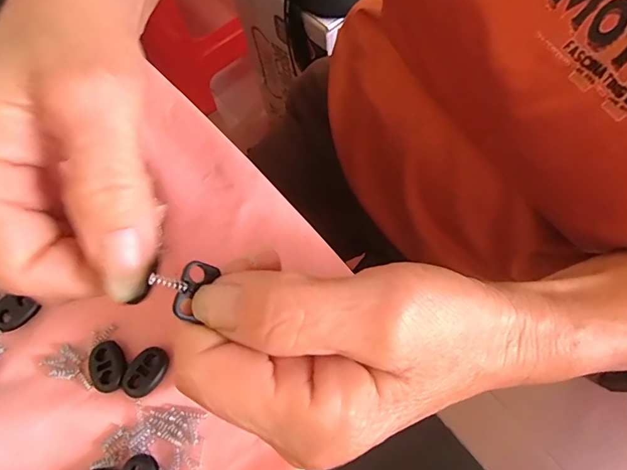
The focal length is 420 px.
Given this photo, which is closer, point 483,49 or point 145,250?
point 145,250

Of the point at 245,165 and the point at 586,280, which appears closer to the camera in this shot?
the point at 586,280

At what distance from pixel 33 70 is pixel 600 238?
249 millimetres

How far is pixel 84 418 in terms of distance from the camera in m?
0.18

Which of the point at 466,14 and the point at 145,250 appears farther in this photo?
the point at 466,14

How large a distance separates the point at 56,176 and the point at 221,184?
0.08 metres

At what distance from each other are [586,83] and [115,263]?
19.5cm

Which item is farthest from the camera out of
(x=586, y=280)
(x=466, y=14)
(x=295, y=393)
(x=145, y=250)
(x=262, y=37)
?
(x=262, y=37)

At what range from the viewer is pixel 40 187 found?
13.2 cm

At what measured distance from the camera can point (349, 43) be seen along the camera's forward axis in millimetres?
336

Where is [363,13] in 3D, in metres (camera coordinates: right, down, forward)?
(0.039, -0.172, 0.322)

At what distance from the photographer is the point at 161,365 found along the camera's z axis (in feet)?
0.60

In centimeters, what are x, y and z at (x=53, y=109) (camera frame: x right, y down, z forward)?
(-7.4, -3.6, 12.0)

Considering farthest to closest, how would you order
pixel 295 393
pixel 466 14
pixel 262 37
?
pixel 262 37, pixel 466 14, pixel 295 393

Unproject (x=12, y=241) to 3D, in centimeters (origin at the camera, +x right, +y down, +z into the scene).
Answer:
(-8.8, 0.2, 12.3)

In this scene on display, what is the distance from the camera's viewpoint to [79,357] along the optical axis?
0.19 meters

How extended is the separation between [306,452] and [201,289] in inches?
2.12

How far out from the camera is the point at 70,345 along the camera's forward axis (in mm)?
190

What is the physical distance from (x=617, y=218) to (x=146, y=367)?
0.740 ft

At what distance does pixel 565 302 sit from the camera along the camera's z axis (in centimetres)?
15.7

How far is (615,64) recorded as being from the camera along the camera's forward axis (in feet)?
0.54

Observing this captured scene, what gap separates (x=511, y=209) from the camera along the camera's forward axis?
0.26m

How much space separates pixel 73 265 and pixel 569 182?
21.8 centimetres
